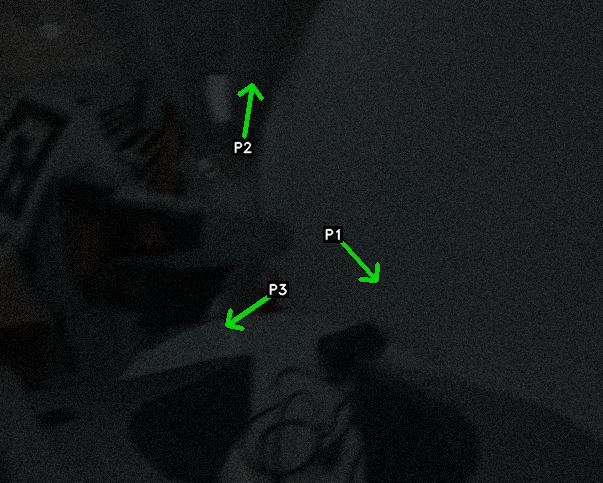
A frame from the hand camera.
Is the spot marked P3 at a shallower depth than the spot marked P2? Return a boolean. True
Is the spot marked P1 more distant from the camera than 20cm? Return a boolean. True
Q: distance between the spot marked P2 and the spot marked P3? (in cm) 271.4
